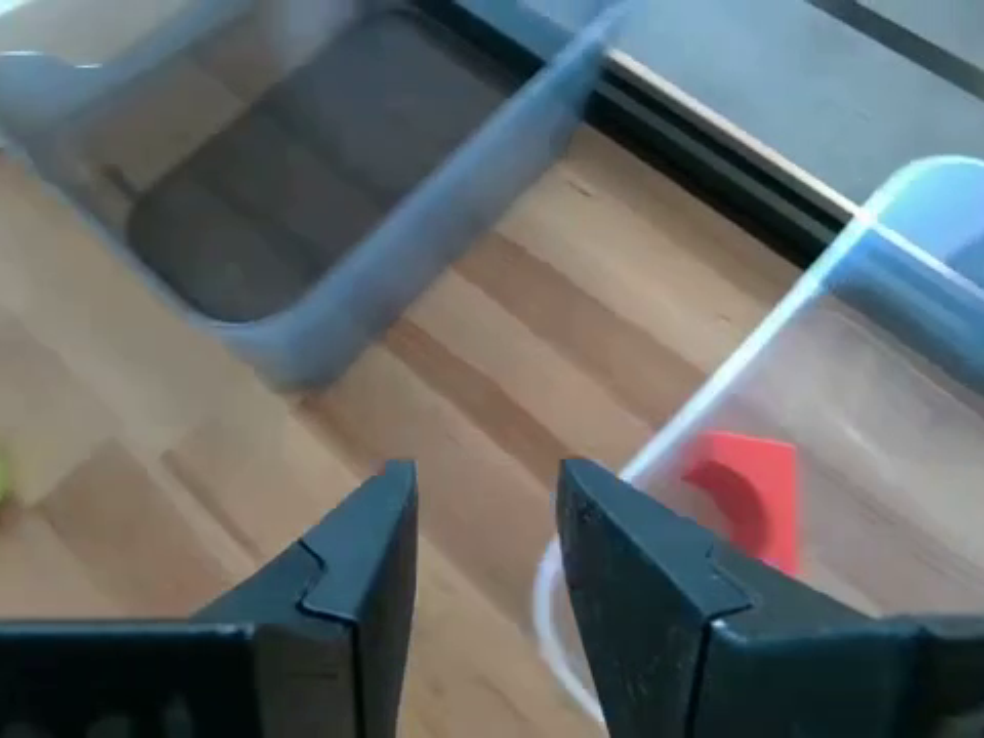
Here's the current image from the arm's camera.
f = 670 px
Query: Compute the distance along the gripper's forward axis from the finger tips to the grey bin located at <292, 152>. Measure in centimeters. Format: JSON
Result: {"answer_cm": 21.4}
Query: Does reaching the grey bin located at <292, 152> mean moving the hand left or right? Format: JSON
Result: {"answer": "left"}
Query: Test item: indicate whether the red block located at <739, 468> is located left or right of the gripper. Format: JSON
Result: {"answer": "right"}
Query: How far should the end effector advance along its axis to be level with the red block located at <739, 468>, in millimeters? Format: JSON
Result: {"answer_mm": 93}
